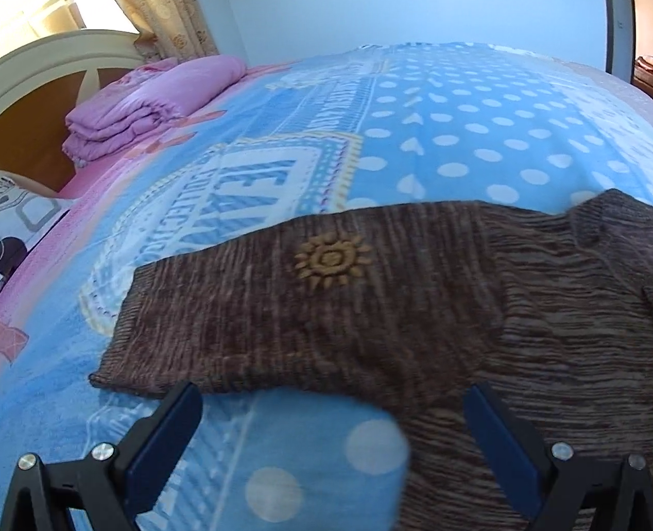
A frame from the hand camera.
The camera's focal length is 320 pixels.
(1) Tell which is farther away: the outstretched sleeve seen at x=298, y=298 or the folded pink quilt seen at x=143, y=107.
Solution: the folded pink quilt
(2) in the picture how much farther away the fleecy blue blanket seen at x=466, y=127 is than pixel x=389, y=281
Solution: approx. 144 millimeters
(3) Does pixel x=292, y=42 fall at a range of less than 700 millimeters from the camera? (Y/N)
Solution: N
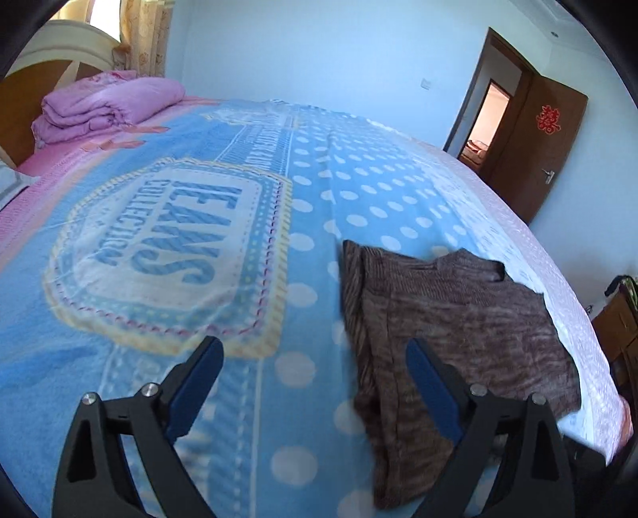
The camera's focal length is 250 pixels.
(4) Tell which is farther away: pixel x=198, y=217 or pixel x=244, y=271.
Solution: pixel x=198, y=217
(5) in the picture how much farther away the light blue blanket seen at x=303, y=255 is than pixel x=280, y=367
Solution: approx. 88 millimeters
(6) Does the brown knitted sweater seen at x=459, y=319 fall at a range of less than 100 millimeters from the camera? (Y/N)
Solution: N
